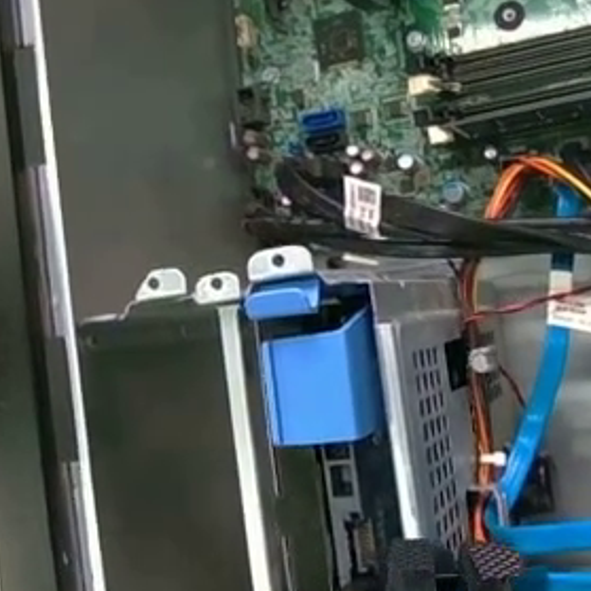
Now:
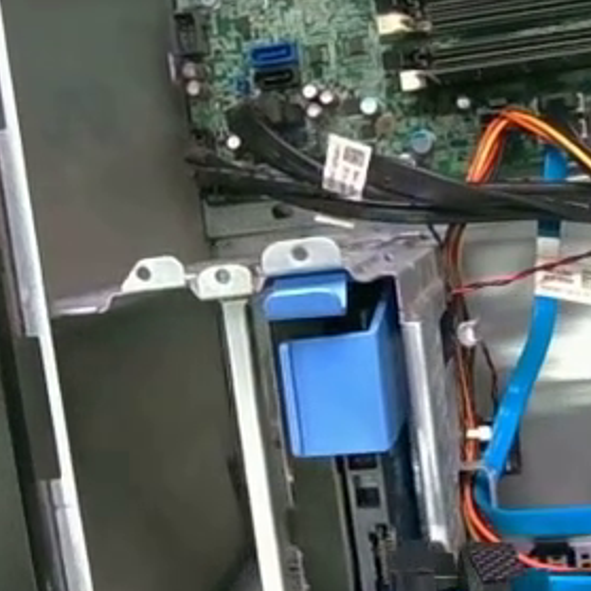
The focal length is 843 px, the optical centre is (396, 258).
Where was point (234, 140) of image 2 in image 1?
[286, 198]
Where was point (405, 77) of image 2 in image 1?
[433, 131]
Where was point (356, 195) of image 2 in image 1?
[375, 233]
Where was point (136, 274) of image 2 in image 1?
[147, 284]
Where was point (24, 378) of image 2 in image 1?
[52, 372]
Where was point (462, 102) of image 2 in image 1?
[489, 153]
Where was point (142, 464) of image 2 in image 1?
[183, 481]
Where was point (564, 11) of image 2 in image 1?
[583, 64]
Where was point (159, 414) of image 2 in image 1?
[206, 440]
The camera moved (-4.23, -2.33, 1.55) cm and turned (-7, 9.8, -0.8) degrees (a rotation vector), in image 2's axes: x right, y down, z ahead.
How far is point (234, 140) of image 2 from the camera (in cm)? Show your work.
Same point in image 1: (286, 198)
Lens distortion: small
Corrected for the turn = (286, 198) rotated by (7, -9.8, 0.8) degrees = (133, 86)
Parallax in x = 133 - 234 = -101 px
Pixels from centre = 133 - 396 = -263 px
Depth = (focal length * move right - pixels from centre * move ahead) / parallax = (843 * (-4.23) - (-263) * 1.55) / (-101) = (-3565.89 - (-407.65)) / (-101) = -3158.24 / (-101) = 31.3 cm
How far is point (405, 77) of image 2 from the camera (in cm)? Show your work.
Same point in image 1: (433, 131)
Lens distortion: small
Corrected for the turn = (433, 131) rotated by (7, -9.8, 0.8) degrees = (290, 21)
Parallax in x = 290 - 405 = -115 px
Pixels from centre = 290 - 396 = -106 px
Depth = (focal length * move right - pixels from centre * move ahead) / parallax = (843 * (-4.23) - (-106) * 1.55) / (-115) = (-3565.89 - (-164.3)) / (-115) = -3401.59 / (-115) = 29.6 cm
